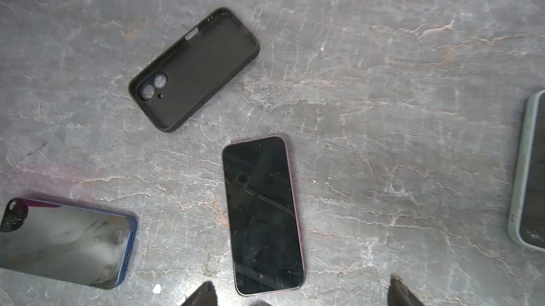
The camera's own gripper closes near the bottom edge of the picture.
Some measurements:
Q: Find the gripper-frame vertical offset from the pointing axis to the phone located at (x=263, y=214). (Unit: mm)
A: 44mm down
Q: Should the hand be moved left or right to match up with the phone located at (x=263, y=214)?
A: left
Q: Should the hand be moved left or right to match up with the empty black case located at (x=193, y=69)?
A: left
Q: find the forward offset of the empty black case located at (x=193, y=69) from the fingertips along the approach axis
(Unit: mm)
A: ~216mm
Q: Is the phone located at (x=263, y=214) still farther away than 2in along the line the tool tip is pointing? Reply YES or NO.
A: YES
